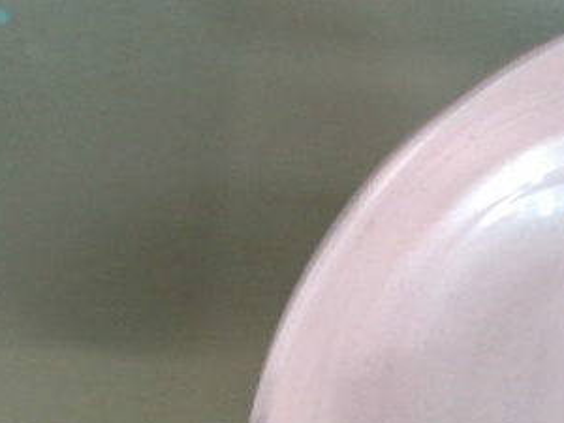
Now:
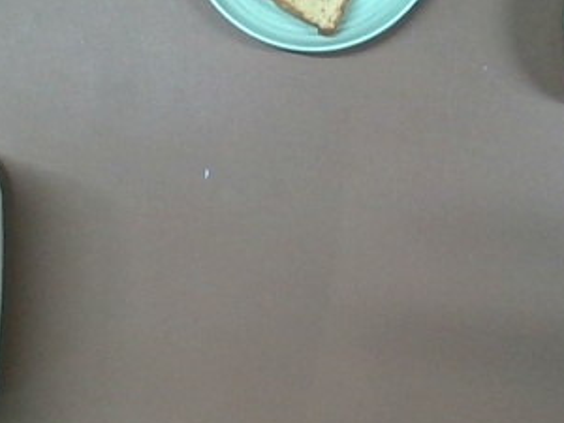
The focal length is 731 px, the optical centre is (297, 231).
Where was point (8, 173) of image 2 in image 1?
out of view
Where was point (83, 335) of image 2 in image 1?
out of view
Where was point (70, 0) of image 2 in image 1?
out of view
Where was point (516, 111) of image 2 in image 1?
out of view
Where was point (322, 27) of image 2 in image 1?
out of view
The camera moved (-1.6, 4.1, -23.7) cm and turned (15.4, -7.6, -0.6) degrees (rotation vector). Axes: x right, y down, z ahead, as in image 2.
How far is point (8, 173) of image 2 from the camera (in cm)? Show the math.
In image 1: out of view, so can't triangulate
Estimated depth ≈ 60.5 cm
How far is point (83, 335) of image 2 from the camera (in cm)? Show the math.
In image 1: out of view, so can't triangulate
Estimated depth ≈ 62.2 cm
